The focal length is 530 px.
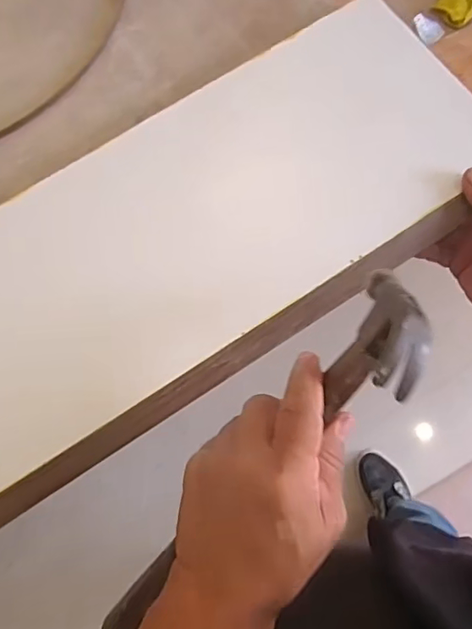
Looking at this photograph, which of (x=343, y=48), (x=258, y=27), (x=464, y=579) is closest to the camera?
(x=464, y=579)

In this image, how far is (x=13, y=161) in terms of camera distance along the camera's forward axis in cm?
49.4

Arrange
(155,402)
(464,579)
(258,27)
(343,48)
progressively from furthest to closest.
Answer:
(258,27)
(343,48)
(155,402)
(464,579)

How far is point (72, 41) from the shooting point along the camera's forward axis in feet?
1.693

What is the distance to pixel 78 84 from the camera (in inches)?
19.62

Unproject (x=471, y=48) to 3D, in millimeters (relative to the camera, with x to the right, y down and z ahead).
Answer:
(338, -381, 725)

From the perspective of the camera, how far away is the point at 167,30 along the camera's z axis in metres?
0.510

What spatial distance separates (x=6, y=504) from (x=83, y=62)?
0.397 meters

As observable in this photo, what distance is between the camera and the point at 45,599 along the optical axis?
136.4 cm

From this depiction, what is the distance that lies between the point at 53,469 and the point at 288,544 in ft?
0.667

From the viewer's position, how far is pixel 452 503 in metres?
1.283

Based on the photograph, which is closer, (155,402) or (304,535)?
(304,535)

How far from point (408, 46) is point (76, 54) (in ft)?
1.025

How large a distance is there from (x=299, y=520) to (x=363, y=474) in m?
1.075

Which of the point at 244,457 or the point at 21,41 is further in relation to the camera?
the point at 21,41

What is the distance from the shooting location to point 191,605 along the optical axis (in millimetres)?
298

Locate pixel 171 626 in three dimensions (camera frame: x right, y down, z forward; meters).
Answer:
(-0.035, 0.174, 0.306)

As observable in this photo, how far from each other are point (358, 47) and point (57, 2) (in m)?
0.308

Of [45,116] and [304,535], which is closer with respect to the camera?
[304,535]

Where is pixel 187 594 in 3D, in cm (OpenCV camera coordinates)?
(-2.6, 15.5, 30.2)

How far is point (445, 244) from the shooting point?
1.500 ft

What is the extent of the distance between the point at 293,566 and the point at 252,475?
52 mm

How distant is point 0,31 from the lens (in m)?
0.525
